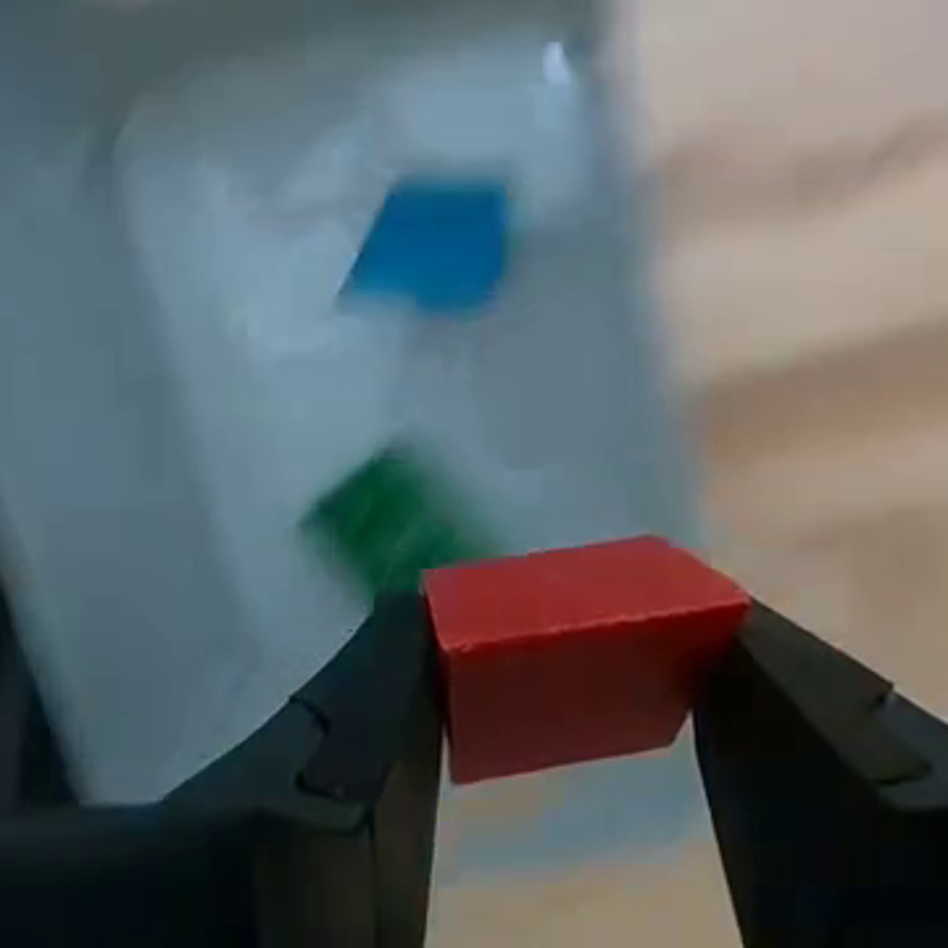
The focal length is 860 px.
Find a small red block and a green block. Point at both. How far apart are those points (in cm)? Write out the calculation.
Small red block: at (578, 646), depth ≈ 8.5 cm
Green block: at (388, 514), depth ≈ 24.0 cm
Offset in the image plane ≈ 3.4 cm
Depth offset = 24.0 - 8.5 = 15.5 cm
Straight-line distance = sqrt(offset in the image plane^2 + depth offset^2) = sqrt(3.4^2 + 15.5^2) = 15.9 cm
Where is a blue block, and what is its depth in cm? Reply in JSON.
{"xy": [435, 243], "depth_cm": 22.2}
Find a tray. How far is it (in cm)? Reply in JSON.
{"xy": [222, 396], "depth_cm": 24.2}
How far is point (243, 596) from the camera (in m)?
0.254
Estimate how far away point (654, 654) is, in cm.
8.8
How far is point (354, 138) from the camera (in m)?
0.223
